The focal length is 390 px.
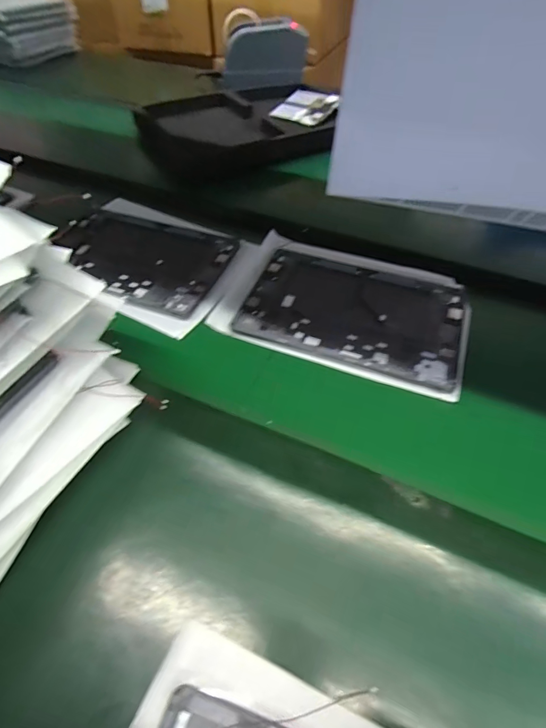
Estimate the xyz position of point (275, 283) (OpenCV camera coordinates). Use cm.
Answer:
(0.4, -10.5, 51.4)

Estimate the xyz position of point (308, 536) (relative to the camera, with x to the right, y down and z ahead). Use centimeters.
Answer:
(2.9, 14.0, 31.9)

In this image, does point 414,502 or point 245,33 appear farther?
point 245,33

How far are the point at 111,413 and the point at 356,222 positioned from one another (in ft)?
2.928

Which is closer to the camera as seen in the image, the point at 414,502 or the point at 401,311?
the point at 414,502

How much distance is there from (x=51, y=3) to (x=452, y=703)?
172.9 centimetres

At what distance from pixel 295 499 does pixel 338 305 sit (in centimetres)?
25.7

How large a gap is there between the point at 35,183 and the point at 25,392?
0.485m

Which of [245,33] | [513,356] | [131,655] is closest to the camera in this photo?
[131,655]

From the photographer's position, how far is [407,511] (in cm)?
32.2

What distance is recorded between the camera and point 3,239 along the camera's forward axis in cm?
25.2

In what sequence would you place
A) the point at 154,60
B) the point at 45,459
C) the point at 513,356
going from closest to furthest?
1. the point at 45,459
2. the point at 513,356
3. the point at 154,60

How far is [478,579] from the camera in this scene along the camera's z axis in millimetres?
295

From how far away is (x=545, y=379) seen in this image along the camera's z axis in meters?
0.610

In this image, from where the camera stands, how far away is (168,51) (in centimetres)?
129.4

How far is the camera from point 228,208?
2.880 feet

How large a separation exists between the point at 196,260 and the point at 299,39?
743mm

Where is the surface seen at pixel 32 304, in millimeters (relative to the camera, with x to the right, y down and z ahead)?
(-166, -41, 271)

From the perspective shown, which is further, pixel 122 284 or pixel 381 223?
pixel 381 223

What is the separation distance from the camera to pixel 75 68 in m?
1.371

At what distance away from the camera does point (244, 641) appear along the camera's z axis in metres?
0.280

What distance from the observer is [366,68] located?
48.0 cm

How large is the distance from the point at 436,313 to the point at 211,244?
0.317 meters
